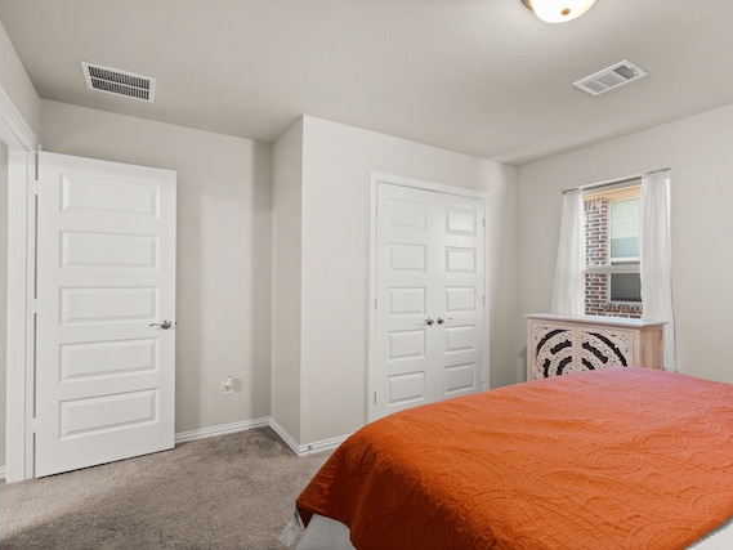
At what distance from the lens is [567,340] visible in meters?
3.34

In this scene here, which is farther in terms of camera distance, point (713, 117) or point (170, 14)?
point (713, 117)

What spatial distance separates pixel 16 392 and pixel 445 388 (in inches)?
126

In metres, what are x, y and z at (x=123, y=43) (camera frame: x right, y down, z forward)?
(-1.31, -1.25, 2.25)

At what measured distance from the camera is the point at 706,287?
9.39ft

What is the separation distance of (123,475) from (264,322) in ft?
4.87

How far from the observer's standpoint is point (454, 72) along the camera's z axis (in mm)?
2443

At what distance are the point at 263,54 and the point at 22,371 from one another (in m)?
2.51

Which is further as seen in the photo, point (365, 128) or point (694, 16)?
point (365, 128)

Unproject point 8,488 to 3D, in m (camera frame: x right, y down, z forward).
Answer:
(-2.18, 1.31, 2.58)

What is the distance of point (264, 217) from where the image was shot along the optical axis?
146 inches

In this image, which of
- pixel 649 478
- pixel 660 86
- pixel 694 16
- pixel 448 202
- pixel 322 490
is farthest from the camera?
pixel 448 202

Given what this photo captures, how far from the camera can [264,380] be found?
3.70m

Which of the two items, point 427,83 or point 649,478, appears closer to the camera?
point 649,478

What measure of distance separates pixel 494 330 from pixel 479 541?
3.46m

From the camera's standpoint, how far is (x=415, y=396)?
11.9 ft

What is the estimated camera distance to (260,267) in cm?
370

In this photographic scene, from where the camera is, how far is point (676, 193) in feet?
9.97

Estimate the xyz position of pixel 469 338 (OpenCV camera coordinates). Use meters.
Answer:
(1.02, 0.62, 3.97)

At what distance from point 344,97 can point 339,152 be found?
52 cm

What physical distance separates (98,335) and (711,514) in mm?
3345

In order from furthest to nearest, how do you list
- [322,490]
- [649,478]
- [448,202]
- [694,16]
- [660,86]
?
1. [448,202]
2. [660,86]
3. [694,16]
4. [322,490]
5. [649,478]

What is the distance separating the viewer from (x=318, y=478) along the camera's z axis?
63.0 inches
